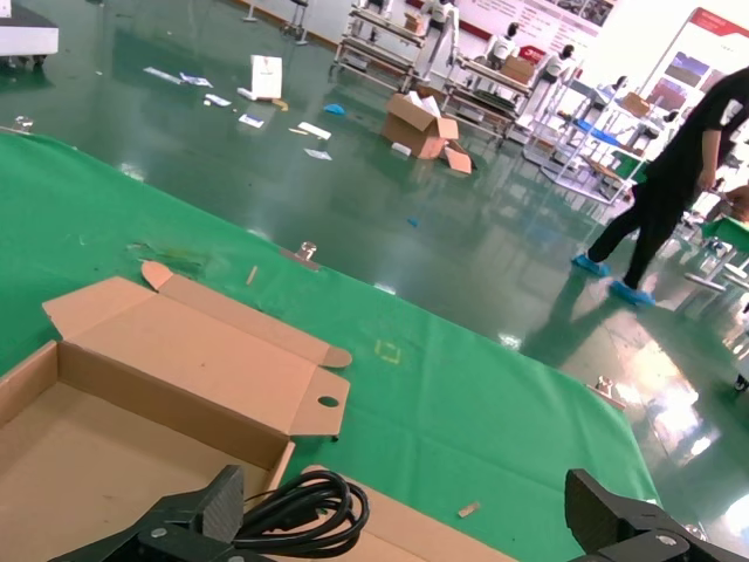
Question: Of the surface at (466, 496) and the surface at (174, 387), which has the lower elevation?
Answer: the surface at (466, 496)

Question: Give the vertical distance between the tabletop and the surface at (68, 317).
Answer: 4.7cm

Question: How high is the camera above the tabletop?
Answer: 43.1cm

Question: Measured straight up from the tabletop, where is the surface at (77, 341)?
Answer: 5.5cm

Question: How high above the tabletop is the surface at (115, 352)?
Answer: 5.1cm

